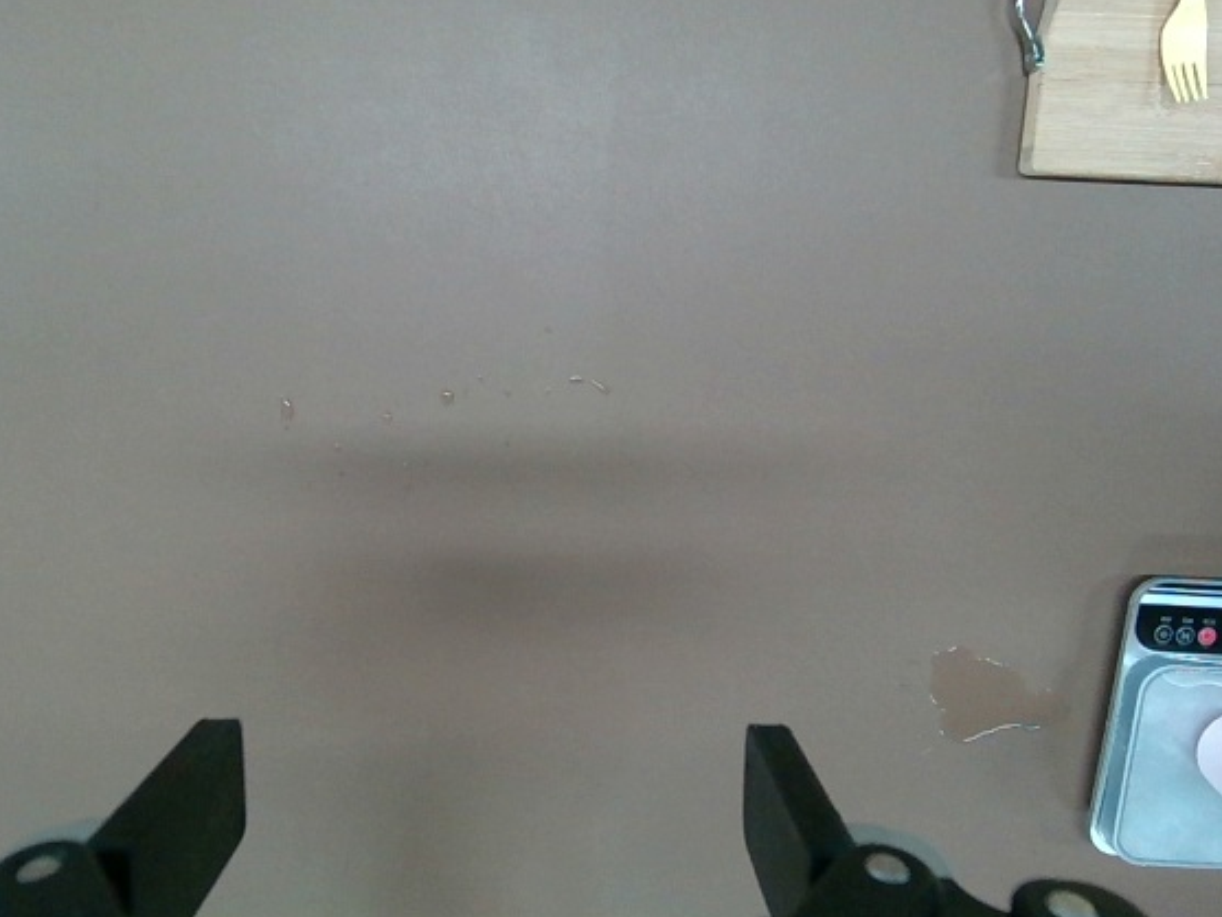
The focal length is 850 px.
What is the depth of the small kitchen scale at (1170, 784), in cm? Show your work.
Physical size: about 19.8 cm
Edges: (1168, 578), (1168, 865)
Apparent size = 865 - 578 = 287 px
Distance from the camera = focal length * physical size / apparent size = 850 * 19.8 / 287 = 58.6 cm
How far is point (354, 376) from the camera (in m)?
0.54
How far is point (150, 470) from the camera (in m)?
0.55
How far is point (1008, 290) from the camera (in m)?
0.53
